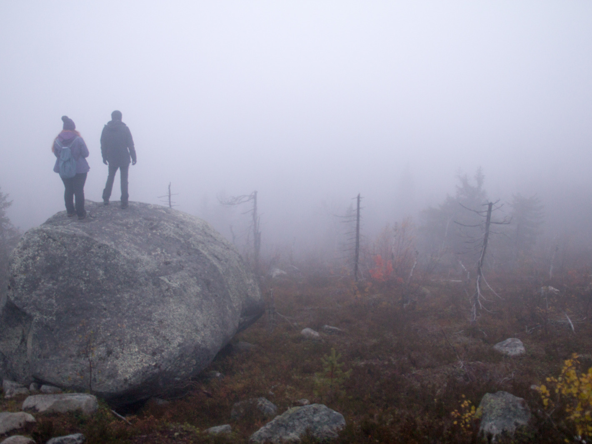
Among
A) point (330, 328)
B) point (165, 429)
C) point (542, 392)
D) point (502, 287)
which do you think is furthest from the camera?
point (502, 287)

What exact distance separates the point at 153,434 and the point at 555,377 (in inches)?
395

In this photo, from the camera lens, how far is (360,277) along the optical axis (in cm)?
2116

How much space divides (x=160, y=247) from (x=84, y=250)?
1.92m

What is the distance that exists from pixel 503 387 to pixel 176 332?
8.17 metres

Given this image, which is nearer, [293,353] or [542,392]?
[542,392]

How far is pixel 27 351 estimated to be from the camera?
24.7 feet

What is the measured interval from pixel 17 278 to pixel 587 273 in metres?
25.4

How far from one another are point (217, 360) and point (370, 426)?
6.16 m

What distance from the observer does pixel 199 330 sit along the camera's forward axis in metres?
8.55

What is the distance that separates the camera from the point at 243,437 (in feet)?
19.7

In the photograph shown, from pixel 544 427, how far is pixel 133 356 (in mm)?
8000

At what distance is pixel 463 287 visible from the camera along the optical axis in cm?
1900

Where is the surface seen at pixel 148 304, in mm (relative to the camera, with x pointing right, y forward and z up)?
(-3763, 8140, -2124)

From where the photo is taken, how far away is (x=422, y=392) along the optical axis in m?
7.99

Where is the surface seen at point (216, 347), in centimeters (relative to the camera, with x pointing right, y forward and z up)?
(-225, 895, -354)

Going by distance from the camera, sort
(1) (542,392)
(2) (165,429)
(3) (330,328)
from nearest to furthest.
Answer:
(1) (542,392)
(2) (165,429)
(3) (330,328)

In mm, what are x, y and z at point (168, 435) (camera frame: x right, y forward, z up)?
(-2299, 5747, -3864)

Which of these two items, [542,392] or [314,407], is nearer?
[542,392]

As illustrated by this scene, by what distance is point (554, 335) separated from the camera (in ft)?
38.3

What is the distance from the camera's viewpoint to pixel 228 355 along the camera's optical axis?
10618 mm

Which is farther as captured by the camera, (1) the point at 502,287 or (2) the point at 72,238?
(1) the point at 502,287

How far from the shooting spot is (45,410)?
5800 millimetres
